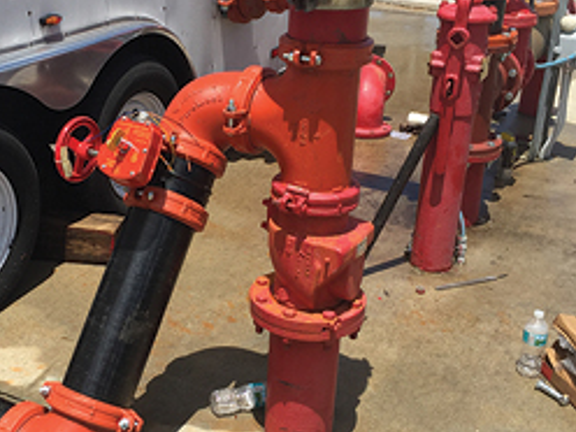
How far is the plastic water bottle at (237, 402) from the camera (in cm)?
349.0
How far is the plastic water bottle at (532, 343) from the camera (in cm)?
390.0
